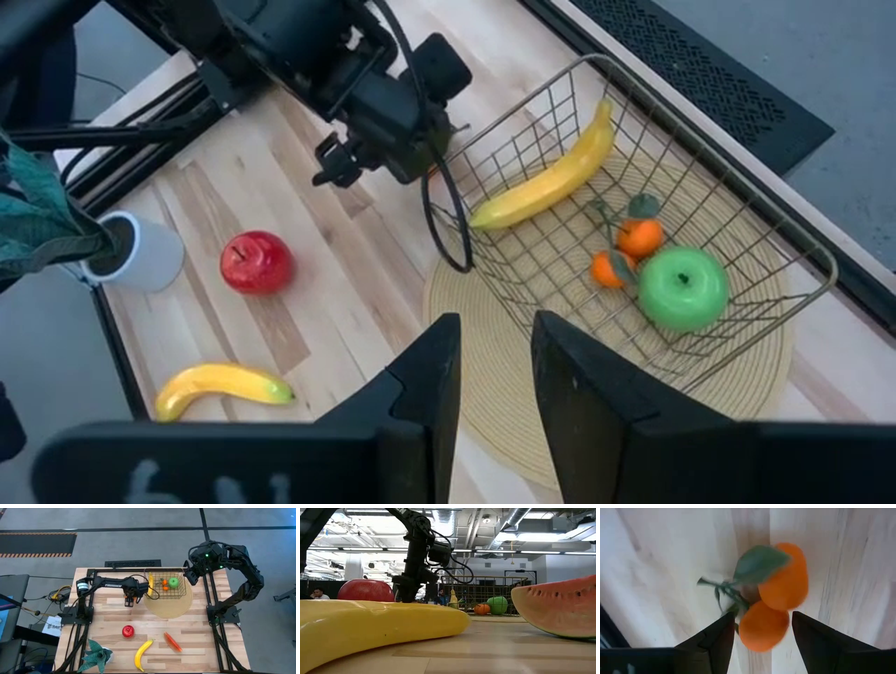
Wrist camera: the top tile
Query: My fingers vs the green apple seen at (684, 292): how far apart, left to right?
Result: 7.8 in right
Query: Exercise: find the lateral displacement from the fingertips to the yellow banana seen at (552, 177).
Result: 4.0 in right
